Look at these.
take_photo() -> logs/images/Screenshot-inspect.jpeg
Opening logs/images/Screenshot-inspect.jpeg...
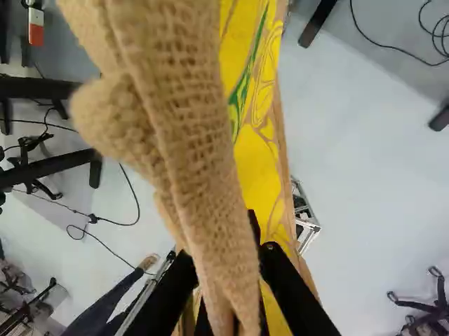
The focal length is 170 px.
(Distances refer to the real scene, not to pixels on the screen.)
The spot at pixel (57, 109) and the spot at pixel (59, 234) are 162 cm apart.
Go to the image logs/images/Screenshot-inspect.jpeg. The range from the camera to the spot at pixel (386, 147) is 98 cm.
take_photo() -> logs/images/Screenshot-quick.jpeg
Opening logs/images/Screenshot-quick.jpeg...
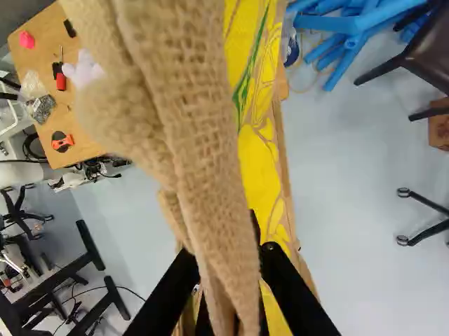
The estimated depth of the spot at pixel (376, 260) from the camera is 132 cm.
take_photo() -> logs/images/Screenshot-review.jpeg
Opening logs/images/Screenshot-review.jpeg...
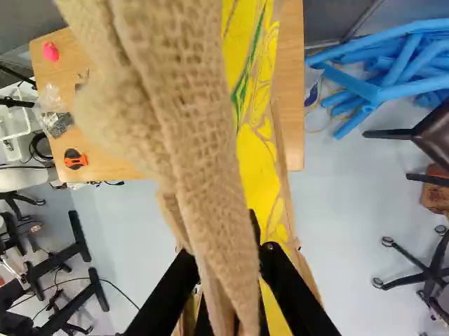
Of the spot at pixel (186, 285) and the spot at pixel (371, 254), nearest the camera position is the spot at pixel (186, 285).
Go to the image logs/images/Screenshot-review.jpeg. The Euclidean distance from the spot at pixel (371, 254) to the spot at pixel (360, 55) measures 145 cm.
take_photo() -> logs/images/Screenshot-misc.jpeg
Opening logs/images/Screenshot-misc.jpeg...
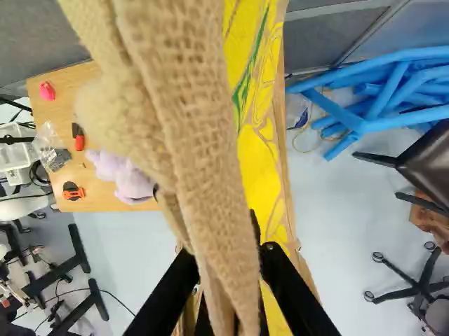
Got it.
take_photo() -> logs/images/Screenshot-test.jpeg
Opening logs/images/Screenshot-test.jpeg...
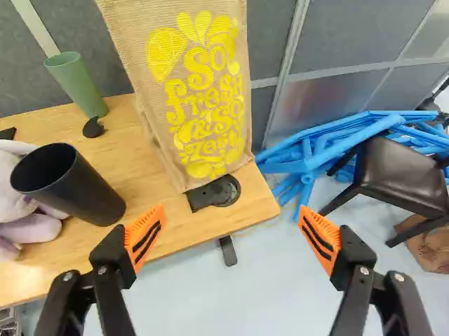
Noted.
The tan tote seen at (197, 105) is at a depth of 27 cm.
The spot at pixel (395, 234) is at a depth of 108 cm.
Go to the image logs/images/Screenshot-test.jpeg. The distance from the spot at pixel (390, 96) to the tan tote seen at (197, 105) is 188 cm.
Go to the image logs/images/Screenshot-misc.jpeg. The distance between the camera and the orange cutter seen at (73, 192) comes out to 75 cm.
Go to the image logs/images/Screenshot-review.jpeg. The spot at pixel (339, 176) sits 124 cm from the camera.
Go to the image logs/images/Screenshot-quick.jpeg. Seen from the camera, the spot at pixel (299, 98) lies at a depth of 118 cm.
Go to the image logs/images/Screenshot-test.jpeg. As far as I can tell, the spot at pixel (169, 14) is 19 cm from the camera.
